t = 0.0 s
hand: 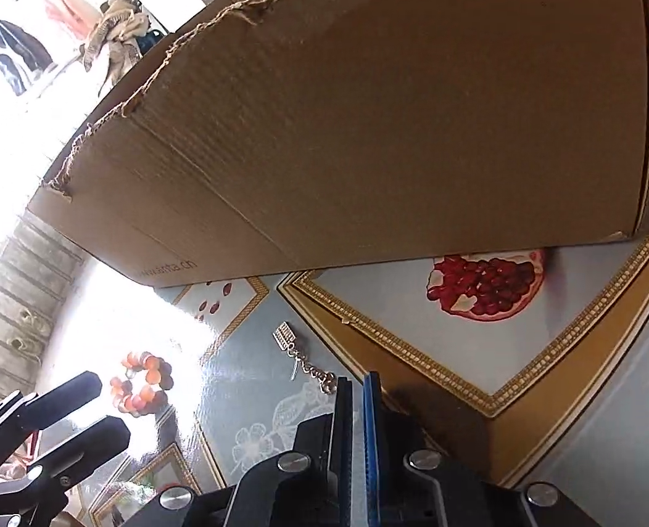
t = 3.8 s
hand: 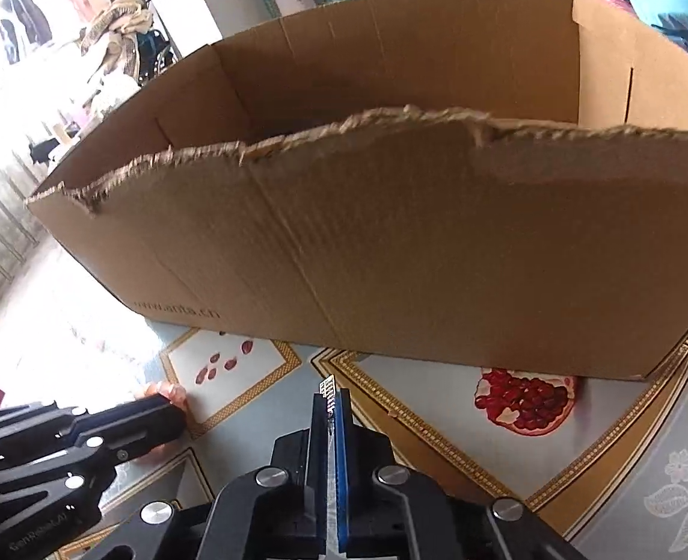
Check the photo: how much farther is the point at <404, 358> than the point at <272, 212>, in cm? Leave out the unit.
5.7

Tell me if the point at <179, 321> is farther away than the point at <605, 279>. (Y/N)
Y

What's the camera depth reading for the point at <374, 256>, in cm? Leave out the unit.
10.7

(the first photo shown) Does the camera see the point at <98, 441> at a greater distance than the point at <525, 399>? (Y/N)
Y

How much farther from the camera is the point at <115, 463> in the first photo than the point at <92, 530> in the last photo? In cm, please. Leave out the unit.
5.4

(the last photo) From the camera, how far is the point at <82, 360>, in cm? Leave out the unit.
22.0

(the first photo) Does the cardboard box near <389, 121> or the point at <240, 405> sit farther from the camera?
point at <240, 405>

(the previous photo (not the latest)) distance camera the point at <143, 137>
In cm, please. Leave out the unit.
11.3

